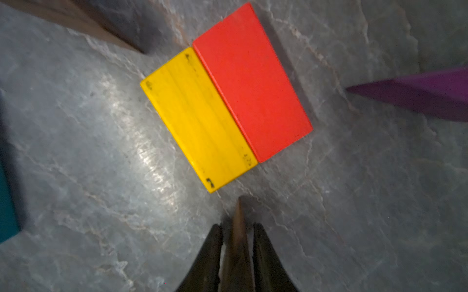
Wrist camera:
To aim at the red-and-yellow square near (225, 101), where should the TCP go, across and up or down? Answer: 4 millimeters to the left, 71 millimeters up.
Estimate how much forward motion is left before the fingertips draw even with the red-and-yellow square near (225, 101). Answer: 12 millimeters.
